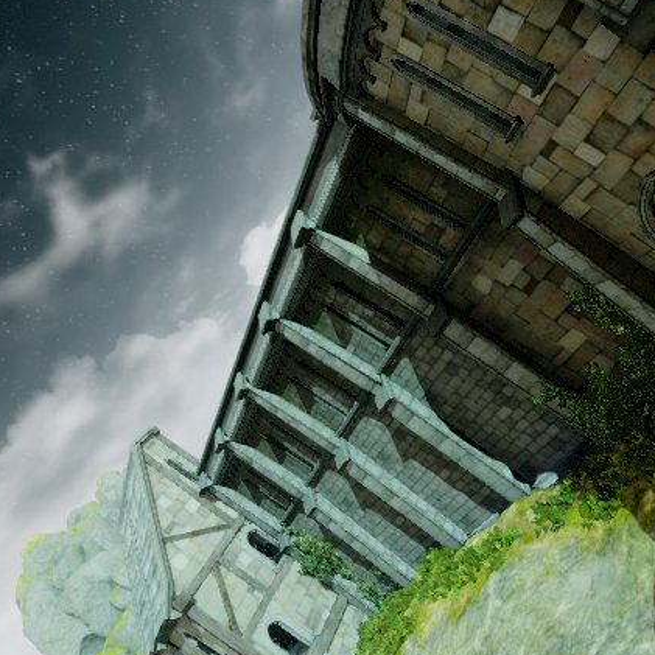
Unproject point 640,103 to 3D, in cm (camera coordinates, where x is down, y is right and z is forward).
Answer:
(-330, 461, 689)

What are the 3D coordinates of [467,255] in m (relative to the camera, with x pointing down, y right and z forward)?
(-1.84, 3.59, 12.38)

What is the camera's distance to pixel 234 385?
19.2m

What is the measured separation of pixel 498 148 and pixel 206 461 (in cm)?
1888

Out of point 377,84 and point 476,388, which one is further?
point 476,388

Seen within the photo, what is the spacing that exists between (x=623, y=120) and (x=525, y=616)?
10136 mm

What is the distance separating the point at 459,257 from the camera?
1241cm

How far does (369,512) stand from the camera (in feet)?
63.8

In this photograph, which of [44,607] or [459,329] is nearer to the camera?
[459,329]

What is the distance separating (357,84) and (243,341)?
10.2 meters

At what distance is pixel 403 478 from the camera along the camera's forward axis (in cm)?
1754

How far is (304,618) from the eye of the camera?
21616 mm

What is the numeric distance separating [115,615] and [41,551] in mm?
8305

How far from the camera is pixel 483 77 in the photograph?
310 inches

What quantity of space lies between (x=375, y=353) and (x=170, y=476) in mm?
13431

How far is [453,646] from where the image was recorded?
1314 cm

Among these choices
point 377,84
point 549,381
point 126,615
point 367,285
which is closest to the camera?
point 377,84

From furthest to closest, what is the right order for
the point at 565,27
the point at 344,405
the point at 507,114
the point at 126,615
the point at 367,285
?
the point at 126,615
the point at 344,405
the point at 367,285
the point at 507,114
the point at 565,27

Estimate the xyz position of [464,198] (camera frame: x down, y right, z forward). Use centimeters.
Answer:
(-314, 333, 1170)

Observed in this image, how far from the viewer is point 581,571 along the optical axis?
1043 centimetres

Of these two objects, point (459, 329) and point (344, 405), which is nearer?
point (459, 329)

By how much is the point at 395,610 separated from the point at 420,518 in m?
4.15

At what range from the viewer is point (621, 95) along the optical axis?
6957 mm
